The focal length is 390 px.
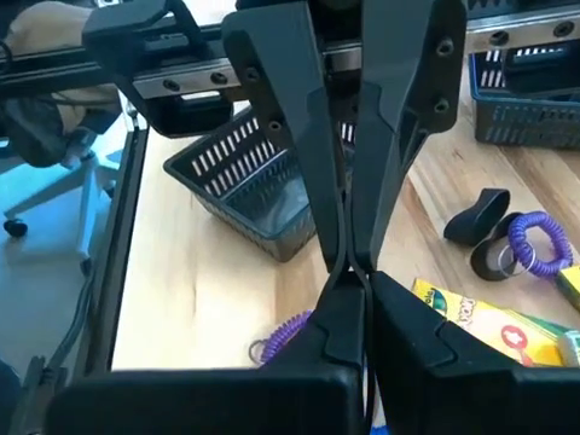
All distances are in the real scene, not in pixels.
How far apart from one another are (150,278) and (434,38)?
0.247 meters

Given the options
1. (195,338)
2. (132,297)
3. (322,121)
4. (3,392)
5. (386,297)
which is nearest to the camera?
(386,297)

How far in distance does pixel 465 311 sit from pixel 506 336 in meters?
0.025

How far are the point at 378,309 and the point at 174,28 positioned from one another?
12.9 cm

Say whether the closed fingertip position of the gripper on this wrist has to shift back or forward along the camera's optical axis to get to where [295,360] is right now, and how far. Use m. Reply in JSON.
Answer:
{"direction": "back", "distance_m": 0.048}

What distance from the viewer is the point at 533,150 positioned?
1.052 feet

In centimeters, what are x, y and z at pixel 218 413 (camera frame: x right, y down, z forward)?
(-0.6, 1.8, 3.7)

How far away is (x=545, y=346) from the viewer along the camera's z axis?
7.96 inches

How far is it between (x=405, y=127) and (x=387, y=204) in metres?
0.036

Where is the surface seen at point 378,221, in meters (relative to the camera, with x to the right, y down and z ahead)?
(0.024, 0.001, 0.103)

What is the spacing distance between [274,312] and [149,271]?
101mm

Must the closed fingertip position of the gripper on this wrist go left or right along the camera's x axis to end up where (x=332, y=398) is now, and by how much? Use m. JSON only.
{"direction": "left", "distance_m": 0.019}

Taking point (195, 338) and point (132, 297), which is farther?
point (132, 297)

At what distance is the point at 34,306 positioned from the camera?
4.309 ft

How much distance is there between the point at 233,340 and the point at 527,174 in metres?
0.263

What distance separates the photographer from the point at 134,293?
0.934 feet

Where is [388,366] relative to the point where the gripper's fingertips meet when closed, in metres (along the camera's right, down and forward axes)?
(-0.003, 0.012, -0.029)

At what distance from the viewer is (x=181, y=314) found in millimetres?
268

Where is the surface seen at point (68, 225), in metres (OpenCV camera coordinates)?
(-0.801, 0.029, 1.519)

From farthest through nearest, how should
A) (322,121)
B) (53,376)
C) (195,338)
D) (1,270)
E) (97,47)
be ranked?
1. (1,270)
2. (195,338)
3. (53,376)
4. (97,47)
5. (322,121)

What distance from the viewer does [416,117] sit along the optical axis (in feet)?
0.454

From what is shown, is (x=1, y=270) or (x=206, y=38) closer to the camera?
(x=206, y=38)

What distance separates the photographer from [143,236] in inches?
12.57

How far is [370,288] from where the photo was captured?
9.0 centimetres

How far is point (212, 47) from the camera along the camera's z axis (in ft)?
0.507

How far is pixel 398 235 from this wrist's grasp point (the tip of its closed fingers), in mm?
185
